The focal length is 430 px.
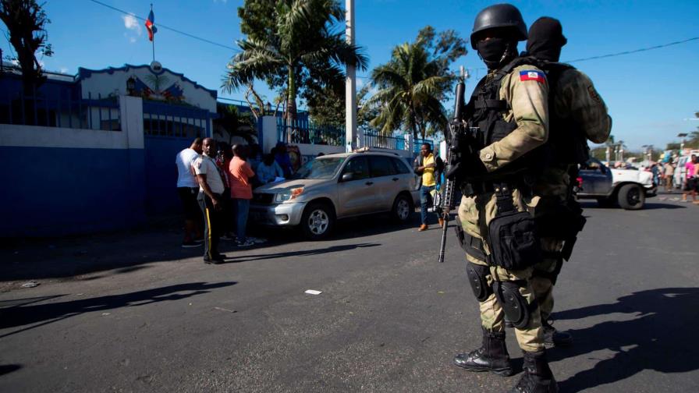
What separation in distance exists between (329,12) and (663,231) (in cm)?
1022

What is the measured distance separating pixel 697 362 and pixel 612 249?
13.9 feet

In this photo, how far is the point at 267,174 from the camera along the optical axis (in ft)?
28.4

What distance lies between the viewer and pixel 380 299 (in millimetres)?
4160

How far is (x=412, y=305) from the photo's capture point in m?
3.97

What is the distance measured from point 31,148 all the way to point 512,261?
857cm

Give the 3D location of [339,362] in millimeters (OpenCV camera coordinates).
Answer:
(-64, 1095, 2850)

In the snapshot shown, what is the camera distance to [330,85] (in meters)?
14.4

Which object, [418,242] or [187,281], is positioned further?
[418,242]

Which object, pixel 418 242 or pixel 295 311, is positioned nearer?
pixel 295 311

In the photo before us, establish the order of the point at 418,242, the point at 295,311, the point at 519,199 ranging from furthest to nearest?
the point at 418,242
the point at 295,311
the point at 519,199

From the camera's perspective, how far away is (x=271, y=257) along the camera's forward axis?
6.22m

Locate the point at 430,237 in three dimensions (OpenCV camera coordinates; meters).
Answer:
(1.43, 0.72, 7.63)

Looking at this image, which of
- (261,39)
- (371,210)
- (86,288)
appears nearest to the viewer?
(86,288)

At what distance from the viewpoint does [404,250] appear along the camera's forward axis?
21.3ft

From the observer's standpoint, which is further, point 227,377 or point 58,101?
point 58,101

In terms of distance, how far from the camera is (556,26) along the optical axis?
276cm

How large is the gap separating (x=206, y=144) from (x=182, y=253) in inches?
68.7

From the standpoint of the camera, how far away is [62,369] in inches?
110

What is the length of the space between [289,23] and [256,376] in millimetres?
11604

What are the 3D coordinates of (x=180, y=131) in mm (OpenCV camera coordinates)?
(-3941, -1520, 10062)

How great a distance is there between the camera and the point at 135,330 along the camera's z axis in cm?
345

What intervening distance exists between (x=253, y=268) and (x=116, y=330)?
7.11ft
